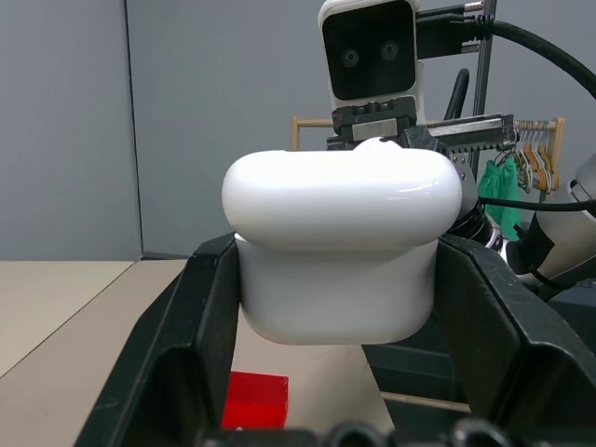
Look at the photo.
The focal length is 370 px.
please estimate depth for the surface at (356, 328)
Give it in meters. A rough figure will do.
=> 0.09m
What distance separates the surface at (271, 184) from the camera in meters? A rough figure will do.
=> 0.07m
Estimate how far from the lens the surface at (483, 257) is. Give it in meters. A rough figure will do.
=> 0.08m
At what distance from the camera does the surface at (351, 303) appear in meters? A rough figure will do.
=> 0.09m
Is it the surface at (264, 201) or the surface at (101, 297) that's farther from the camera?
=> the surface at (101, 297)
